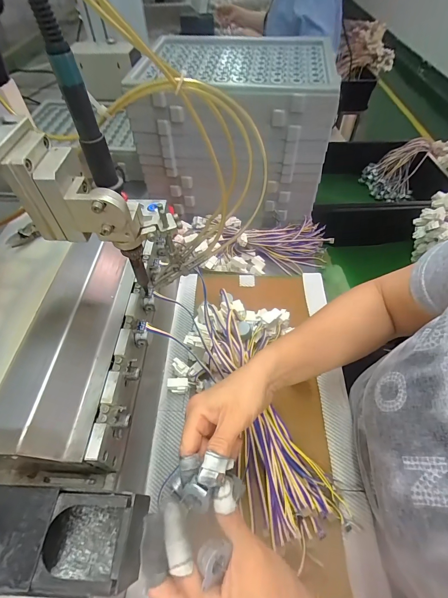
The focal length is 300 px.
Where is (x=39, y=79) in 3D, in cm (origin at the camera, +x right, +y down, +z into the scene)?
(-82.8, -98.6, 135.2)

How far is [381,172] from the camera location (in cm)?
130.3

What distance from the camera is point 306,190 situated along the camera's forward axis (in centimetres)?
69.4

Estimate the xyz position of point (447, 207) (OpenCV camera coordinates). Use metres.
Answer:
(0.706, -0.290, 0.952)

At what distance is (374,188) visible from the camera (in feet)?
4.36

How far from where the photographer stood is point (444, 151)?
1258 mm

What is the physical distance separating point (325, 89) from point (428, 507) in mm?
612

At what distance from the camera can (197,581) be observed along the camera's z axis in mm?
210

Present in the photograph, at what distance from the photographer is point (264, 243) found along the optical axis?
654mm

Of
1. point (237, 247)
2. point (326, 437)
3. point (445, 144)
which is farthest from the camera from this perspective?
point (445, 144)

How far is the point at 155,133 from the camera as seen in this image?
0.62m

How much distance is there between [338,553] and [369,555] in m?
0.03

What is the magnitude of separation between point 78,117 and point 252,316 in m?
0.35

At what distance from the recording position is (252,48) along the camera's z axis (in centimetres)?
66.6

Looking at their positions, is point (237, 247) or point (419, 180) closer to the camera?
point (237, 247)

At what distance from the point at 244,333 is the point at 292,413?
132 mm

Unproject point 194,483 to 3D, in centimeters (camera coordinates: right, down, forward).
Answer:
(-2.3, 14.3, 23.3)

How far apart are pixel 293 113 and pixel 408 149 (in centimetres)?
97.1

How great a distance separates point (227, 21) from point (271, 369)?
136.5cm

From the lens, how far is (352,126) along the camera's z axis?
206.0 cm

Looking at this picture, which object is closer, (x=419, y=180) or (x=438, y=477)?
(x=438, y=477)

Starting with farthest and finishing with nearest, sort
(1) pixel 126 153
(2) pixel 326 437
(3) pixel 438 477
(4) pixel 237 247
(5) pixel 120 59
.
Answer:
(5) pixel 120 59
(1) pixel 126 153
(4) pixel 237 247
(2) pixel 326 437
(3) pixel 438 477

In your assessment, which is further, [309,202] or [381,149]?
[381,149]
